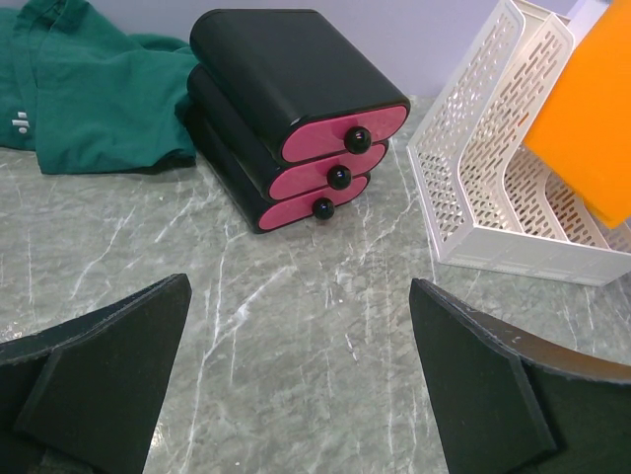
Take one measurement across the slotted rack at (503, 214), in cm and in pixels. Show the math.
Real size ≈ 37.1 cm
Opposite edges: (473, 42), (543, 276)
Size in the image = √((543 − 473)² + (276 − 42)²) = 244 px
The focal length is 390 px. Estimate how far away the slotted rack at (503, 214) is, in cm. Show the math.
Distance = focal length × real size / size in the image = 390 × 37.1 / 244 = 59.3 cm
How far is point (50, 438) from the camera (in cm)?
7.3
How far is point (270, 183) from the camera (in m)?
0.415
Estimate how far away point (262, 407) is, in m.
0.376
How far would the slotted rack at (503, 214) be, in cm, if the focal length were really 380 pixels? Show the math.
Distance = focal length × real size / size in the image = 380 × 37.1 / 244 = 57.8 cm
